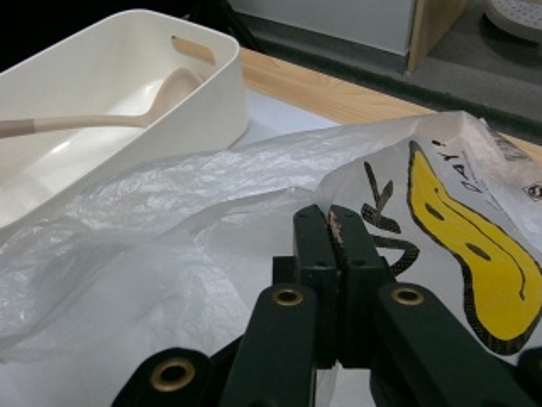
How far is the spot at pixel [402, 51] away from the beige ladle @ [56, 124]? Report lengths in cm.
135.8
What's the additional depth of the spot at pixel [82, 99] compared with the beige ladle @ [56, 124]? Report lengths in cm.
7.8
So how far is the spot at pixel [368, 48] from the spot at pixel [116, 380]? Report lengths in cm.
150.7
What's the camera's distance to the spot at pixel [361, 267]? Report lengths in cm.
7.5
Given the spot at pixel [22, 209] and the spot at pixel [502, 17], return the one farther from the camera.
spot at pixel [502, 17]
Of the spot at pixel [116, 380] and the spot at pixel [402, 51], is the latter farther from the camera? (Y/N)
Y
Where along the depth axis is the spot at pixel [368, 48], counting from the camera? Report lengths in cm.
146.2
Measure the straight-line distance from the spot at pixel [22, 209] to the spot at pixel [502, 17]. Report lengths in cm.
173.4
